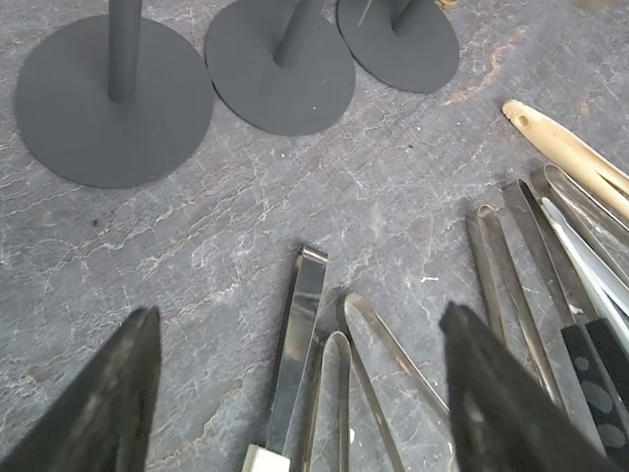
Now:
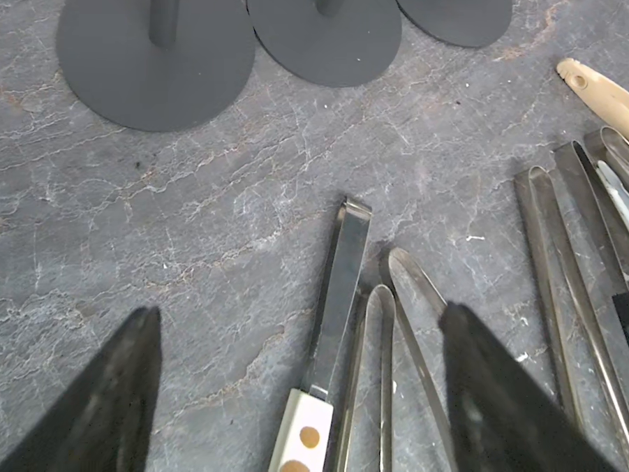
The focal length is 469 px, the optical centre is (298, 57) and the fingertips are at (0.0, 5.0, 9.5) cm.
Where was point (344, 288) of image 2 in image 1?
[301, 337]
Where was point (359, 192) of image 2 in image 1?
[316, 239]
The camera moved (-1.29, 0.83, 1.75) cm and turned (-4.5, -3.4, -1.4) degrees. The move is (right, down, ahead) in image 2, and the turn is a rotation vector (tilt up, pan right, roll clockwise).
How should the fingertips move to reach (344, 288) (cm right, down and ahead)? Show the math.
In image 1: (301, 337)
Lens distortion: small
Corrected for the turn = (301, 337) rotated by (4.5, 3.4, 1.4) degrees = (322, 290)
Shift in x = 322 - 344 = -22 px
Pixels from centre = 322 - 298 = 24 px
Depth = (focal length * move right - pixels from centre * move ahead) / shift = (469 * (-1.29) - 24 * 1.75) / (-22) = (-605.01 - 42) / (-22) = -647.01 / (-22) = 29.4 cm
Right of the camera ≈ 2.9 cm
Down from the camera ≈ 13.5 cm
From the fingertips = (right, down, depth) - fingertips = (2.9, 13.5, 29.4) - (0.0, 5.0, 9.5) = (2.9, 8.5, 19.9) cm
Between the fingers? no
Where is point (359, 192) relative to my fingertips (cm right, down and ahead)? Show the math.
In image 1: (316, 239)
Lens distortion: small
Corrected for the turn = (316, 239) rotated by (4.5, 3.4, 1.4) degrees = (339, 199)
Shift in x = 339 - 359 = -20 px
Pixels from centre = 339 - 298 = 41 px
Depth = (focal length * move right - pixels from centre * move ahead) / shift = (469 * (-1.29) - 41 * 1.75) / (-20) = (-605.01 - 71.75) / (-20) = -676.76 / (-20) = 33.8 cm
Right of the camera ≈ 4.4 cm
Down from the camera ≈ 9.1 cm
From the fingertips = (right, down, depth) - fingertips = (4.4, 9.1, 33.8) - (0.0, 5.0, 9.5) = (4.4, 4.1, 24.3) cm
Between the fingers? no
